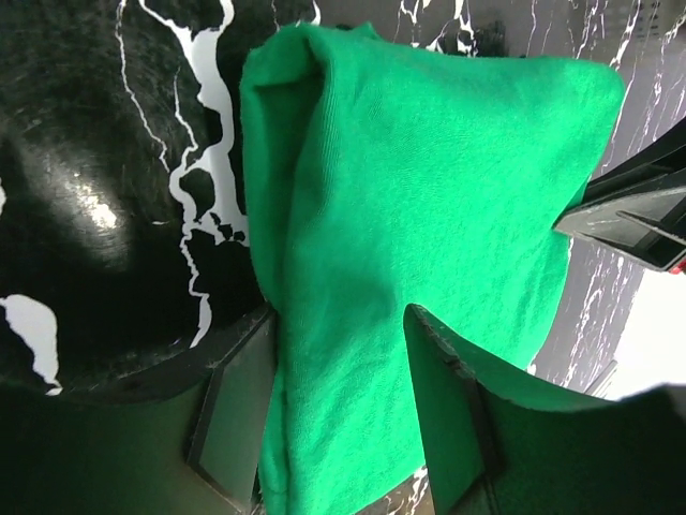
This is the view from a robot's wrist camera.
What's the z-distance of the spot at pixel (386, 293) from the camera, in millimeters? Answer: The depth is 159 millimeters.
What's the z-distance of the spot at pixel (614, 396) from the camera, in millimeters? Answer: The depth is 815 millimeters.
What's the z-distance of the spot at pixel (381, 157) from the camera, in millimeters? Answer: The depth is 135 millimeters.
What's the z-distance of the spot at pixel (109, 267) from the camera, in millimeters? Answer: The depth is 109 millimeters.
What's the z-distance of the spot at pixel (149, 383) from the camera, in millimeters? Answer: The depth is 76 millimeters.
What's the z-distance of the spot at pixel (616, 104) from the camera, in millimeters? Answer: The depth is 234 millimeters.
